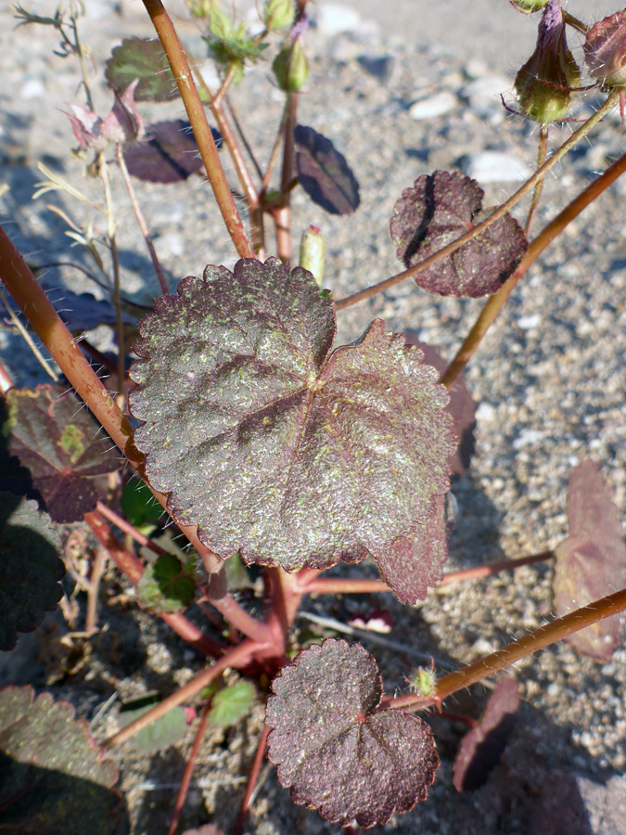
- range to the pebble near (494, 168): 0.204 metres.
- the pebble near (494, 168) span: 0.017 metres.
